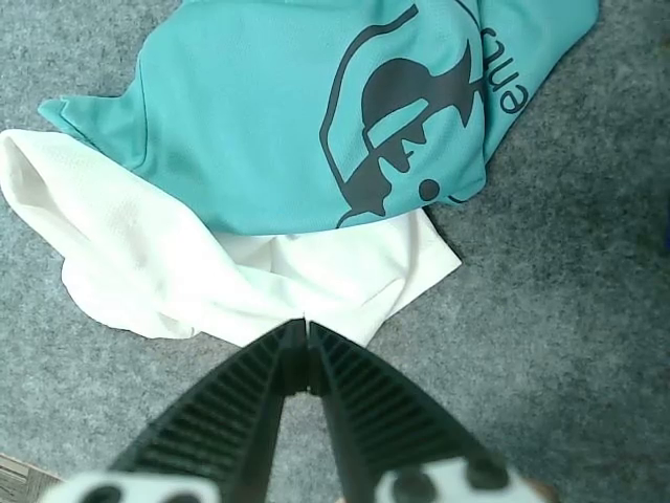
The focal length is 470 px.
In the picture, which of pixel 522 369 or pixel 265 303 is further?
pixel 522 369

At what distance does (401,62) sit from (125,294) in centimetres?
16.1

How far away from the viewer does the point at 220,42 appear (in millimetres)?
218

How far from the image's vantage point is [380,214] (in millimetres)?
215

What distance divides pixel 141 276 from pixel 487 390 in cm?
17.6

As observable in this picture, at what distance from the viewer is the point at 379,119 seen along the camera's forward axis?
0.698 feet

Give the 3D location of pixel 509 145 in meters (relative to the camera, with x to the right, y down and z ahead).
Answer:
(0.088, -0.053, 0.236)

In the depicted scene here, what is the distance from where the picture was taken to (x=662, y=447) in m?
0.231

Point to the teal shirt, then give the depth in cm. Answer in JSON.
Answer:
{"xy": [294, 106], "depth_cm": 21.7}

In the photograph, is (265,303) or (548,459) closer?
(265,303)

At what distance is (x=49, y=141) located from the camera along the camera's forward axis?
184 mm

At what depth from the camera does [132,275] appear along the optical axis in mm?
202

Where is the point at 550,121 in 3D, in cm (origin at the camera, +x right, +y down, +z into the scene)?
(10.7, -6.4, 23.3)

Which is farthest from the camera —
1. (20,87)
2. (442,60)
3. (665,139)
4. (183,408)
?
(20,87)

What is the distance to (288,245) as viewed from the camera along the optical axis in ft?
0.740

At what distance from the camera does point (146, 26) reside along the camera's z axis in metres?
0.262

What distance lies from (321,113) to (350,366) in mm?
137

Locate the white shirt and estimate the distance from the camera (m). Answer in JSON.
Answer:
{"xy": [158, 267], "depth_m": 0.206}

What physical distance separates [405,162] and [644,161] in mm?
118
